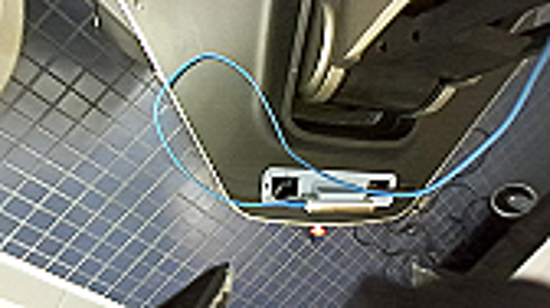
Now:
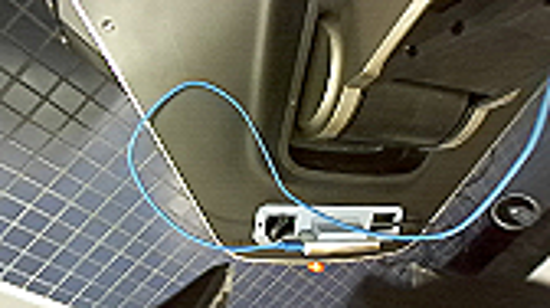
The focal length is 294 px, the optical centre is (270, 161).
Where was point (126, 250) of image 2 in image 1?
[139, 234]
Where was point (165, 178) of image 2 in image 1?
[177, 166]
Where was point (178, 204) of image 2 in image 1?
[188, 190]
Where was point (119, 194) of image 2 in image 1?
[135, 179]
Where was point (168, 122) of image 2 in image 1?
[187, 90]
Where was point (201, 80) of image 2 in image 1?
[214, 51]
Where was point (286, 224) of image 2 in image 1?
[289, 186]
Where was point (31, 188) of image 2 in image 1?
[54, 171]
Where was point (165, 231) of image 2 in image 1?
[178, 214]
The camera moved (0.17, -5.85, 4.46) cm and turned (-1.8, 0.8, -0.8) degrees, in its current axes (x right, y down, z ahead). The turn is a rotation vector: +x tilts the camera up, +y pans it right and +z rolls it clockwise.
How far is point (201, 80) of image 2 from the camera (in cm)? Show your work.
Same point in image 1: (214, 51)
Lens distortion: small
Without the rotation = (214, 51) rotated by (1.8, -0.8, 0.8) degrees = (211, 39)
Disparity in y = 39 - 80 = -41 px
Pixels from centre = 39 - 161 = -122 px
Depth = (focal length * move down - pixels from centre * move ahead) / disparity = (294 * (-5.85) - (-122) * 4.46) / (-41) = (-1719.9 - (-544.12)) / (-41) = -1175.78 / (-41) = 28.7 cm
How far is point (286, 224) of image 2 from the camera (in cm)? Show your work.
Same point in image 1: (289, 186)
Lens distortion: small
Without the rotation = (289, 186) rotated by (1.8, -0.8, 0.8) degrees = (285, 177)
Disparity in y = 177 - 224 = -47 px
Pixels from centre = 177 - 161 = 16 px
Depth = (focal length * move down - pixels from centre * move ahead) / disparity = (294 * (-5.85) - 16 * 4.46) / (-47) = (-1719.9 - 71.36) / (-47) = -1791.26 / (-47) = 38.1 cm
